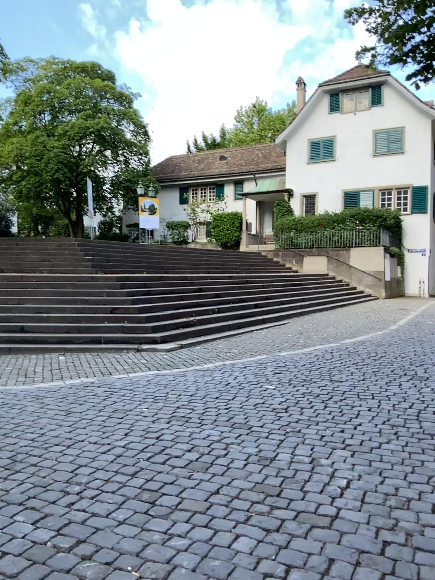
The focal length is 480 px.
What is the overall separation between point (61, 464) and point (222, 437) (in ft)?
4.23

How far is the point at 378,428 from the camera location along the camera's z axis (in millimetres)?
4117

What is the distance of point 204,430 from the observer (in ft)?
13.8

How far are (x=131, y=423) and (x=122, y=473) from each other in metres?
1.12

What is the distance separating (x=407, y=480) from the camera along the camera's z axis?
10.2 feet

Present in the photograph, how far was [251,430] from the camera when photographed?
13.8 ft

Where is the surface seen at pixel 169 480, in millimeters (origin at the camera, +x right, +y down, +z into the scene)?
(-322, 1276, 3193)

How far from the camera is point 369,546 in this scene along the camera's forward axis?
2.43 metres

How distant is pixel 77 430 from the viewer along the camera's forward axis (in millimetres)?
4234

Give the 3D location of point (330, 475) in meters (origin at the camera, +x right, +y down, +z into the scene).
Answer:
(0.76, 1.26, 3.24)

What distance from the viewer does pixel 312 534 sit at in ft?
8.34

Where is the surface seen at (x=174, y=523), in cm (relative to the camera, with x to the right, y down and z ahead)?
(-24, 130, 266)

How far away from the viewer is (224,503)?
2883 millimetres

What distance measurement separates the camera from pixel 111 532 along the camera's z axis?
2586 mm
